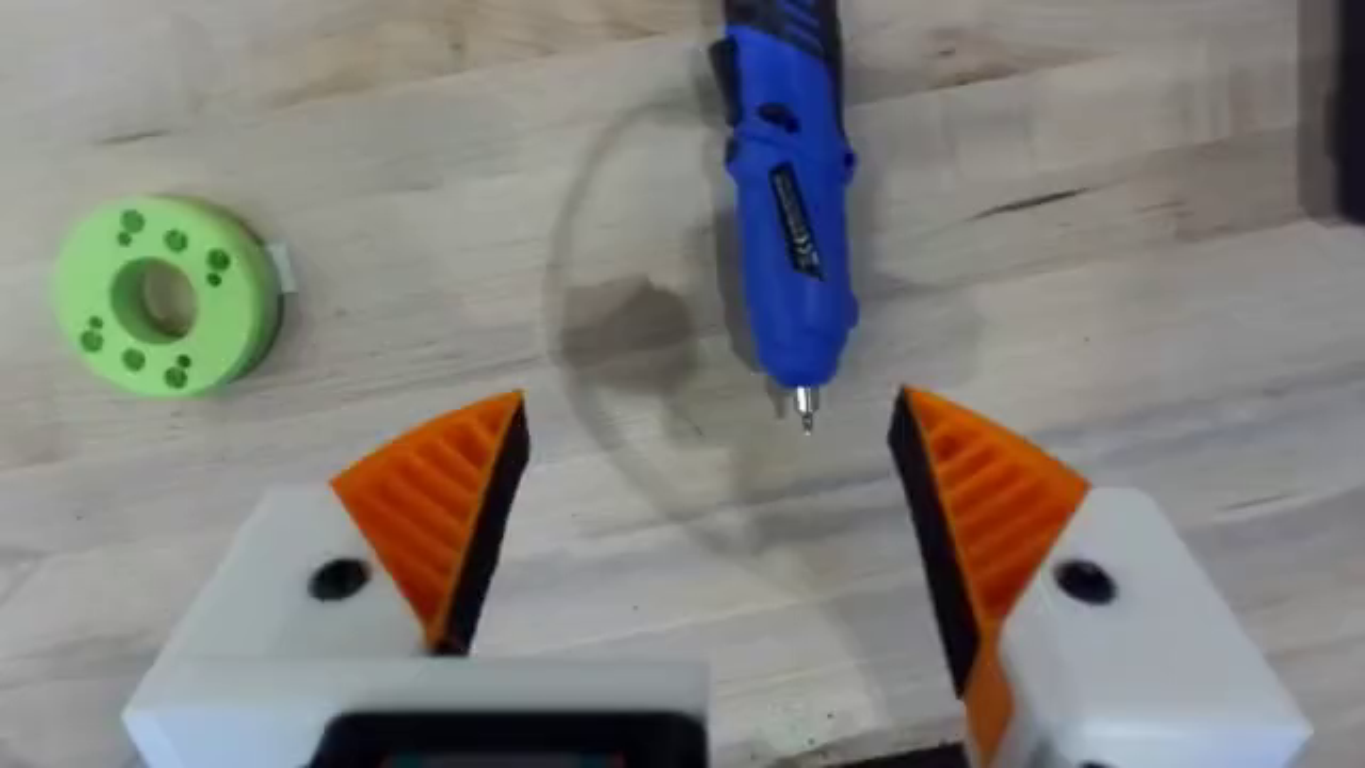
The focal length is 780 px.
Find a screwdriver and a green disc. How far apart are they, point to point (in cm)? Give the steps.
Screwdriver: pixel (779, 50), depth ≈ 31.3 cm
Green disc: pixel (167, 353), depth ≈ 34.6 cm
Offset in the image plane ≈ 29.4 cm
Depth offset = 34.6 - 31.3 = 3.3 cm
Total distance = √(offset in the image plane² + depth offset²) = √(29.4² + 3.3²) = 29.6 cm
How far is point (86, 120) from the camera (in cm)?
34.5
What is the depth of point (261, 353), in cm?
36.0
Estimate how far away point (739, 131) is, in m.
0.325
